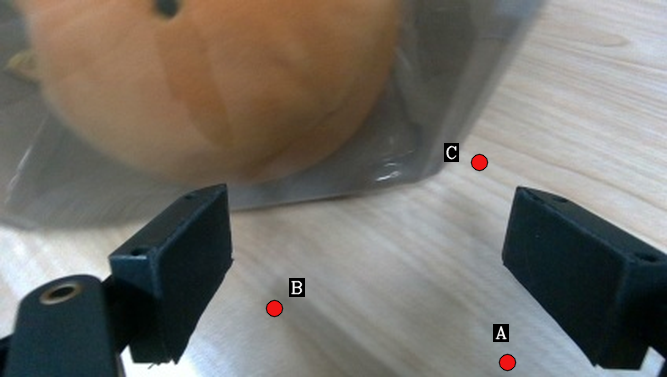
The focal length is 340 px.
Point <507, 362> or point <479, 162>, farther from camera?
point <479, 162>
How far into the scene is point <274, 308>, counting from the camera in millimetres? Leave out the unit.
119
